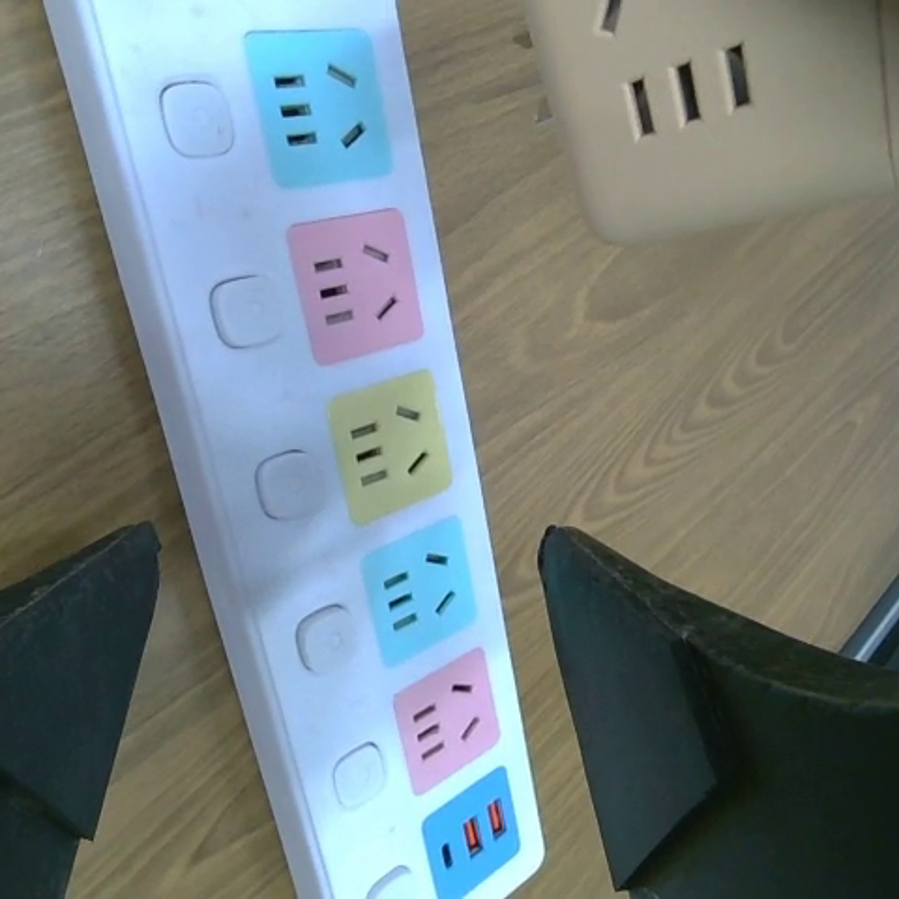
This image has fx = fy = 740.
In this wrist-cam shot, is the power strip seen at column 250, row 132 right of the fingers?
No
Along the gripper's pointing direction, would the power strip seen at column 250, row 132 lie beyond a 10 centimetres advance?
No
